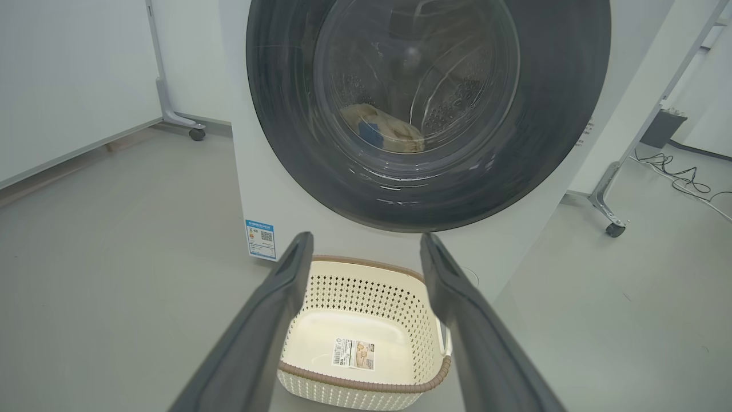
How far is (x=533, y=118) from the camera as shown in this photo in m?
0.384

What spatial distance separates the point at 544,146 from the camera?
389 mm

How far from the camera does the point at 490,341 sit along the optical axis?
63mm

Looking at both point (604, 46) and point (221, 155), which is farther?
point (221, 155)

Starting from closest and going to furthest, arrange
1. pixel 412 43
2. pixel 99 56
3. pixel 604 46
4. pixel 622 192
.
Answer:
pixel 604 46 < pixel 412 43 < pixel 99 56 < pixel 622 192

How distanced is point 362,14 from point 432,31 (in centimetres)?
10.6

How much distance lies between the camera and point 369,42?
426 mm

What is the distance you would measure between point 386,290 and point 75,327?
0.613 meters

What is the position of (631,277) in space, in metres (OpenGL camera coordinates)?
(0.840, -0.247, -0.846)

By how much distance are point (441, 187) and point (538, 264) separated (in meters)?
0.592

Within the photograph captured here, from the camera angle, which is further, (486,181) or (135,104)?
(135,104)

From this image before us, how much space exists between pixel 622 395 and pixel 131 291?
1054 millimetres

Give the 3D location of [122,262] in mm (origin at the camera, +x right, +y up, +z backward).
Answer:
(-582, -152, -652)

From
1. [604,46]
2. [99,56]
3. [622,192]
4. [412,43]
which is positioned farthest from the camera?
[622,192]

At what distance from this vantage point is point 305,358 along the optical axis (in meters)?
0.525

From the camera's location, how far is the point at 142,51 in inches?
41.30

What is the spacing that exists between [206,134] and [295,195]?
3.309 ft

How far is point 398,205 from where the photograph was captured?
48.2 cm

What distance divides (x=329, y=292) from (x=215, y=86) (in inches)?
40.52

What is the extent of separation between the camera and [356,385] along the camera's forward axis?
36.9cm

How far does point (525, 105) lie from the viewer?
0.388m

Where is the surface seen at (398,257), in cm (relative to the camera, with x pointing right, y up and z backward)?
(7.2, -12.6, -60.2)

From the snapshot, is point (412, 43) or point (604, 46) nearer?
point (604, 46)
